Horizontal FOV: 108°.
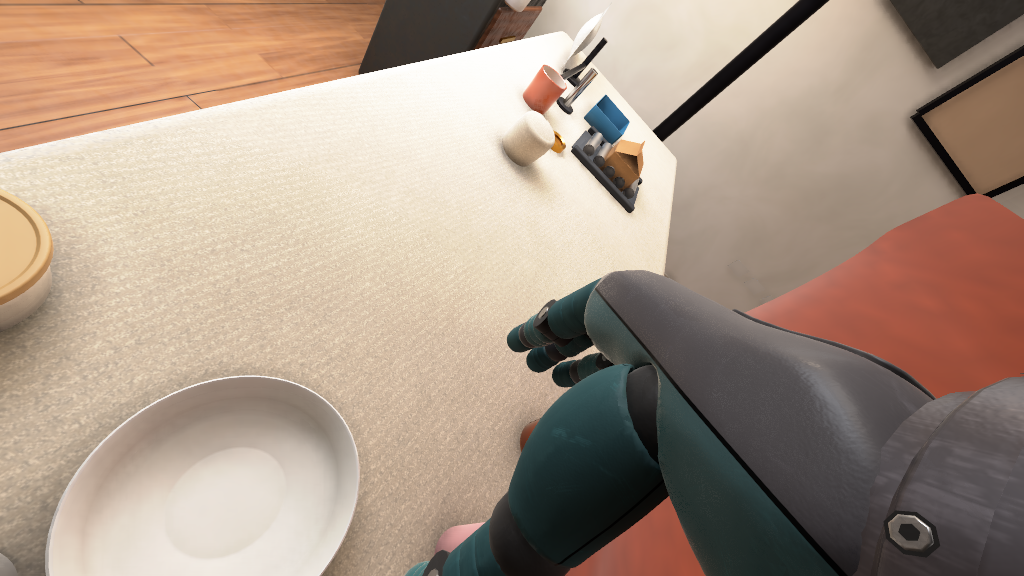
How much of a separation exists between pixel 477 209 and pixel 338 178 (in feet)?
0.805

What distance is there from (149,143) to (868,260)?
0.795 metres

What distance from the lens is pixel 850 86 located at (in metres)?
1.883

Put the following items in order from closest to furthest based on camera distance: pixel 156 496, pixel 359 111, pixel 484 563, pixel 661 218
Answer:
pixel 484 563 → pixel 156 496 → pixel 359 111 → pixel 661 218

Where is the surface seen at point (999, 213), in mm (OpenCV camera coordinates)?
(448, -69, 346)

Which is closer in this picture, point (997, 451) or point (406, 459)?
point (997, 451)

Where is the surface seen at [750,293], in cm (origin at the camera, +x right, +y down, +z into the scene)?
(169.5, 3.9, 267.7)

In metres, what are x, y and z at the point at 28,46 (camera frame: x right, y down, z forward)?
(-1.369, -0.684, 1.066)

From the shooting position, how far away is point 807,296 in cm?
43.7

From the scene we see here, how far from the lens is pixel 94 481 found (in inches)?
9.93

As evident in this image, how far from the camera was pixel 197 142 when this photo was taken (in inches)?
17.33

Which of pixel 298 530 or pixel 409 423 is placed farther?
pixel 409 423

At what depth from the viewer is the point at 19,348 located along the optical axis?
0.282 metres

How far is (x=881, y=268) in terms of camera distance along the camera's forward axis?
394 mm

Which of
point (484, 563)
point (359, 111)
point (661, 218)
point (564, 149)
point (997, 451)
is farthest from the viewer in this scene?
point (661, 218)

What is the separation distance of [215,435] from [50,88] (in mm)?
1438

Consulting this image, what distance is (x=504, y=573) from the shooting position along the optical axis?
0.090 metres

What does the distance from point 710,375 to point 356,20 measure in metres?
2.710

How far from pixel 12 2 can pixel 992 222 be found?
217.8 centimetres

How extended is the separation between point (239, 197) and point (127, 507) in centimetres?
31.5

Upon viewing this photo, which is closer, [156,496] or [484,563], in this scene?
[484,563]

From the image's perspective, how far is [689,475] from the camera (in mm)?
60

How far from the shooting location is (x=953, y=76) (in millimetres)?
1739
